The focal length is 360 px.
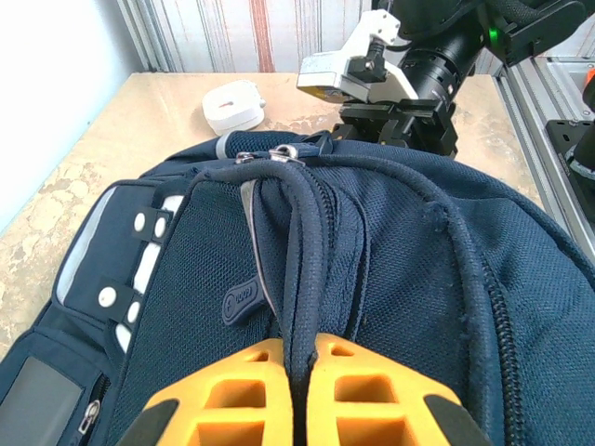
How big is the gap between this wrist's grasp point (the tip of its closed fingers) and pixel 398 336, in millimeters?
38

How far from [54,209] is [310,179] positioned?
531mm

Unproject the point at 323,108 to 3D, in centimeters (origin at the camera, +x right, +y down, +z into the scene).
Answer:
(5.0, -19.3, 62.1)

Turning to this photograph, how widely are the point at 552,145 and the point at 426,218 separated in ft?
1.735

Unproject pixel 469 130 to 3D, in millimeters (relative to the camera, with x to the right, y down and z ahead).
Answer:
(271, -139, 556)

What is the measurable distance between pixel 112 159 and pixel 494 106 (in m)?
0.627

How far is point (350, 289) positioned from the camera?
0.383 feet

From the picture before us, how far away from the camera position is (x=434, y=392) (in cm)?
6.3

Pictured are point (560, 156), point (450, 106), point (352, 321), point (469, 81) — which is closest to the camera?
point (352, 321)

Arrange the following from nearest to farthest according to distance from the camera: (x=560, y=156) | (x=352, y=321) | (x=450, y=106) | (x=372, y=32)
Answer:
1. (x=352, y=321)
2. (x=372, y=32)
3. (x=450, y=106)
4. (x=560, y=156)

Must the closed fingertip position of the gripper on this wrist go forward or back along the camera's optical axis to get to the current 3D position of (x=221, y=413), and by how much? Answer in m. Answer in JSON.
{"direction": "back", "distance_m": 0.034}

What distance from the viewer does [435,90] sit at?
0.284 m

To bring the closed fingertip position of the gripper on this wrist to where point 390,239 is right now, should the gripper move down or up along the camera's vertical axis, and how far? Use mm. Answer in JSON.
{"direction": "up", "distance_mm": 28}

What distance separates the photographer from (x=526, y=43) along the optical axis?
28.1 centimetres

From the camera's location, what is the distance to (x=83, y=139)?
0.615 m

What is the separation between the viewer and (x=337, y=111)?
612 mm

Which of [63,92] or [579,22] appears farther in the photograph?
[63,92]

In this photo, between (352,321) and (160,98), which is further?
(160,98)

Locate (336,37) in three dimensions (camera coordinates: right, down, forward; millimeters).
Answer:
(83, -360, 710)

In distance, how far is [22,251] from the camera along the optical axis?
1.525 ft

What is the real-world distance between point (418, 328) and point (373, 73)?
178mm

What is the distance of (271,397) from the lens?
0.211 feet

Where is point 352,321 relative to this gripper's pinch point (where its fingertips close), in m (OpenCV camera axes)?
(0.018, -0.003, 0.019)

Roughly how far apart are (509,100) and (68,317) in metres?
0.696

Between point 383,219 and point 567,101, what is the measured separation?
642mm

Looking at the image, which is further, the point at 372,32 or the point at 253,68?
the point at 253,68

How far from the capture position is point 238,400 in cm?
7.3
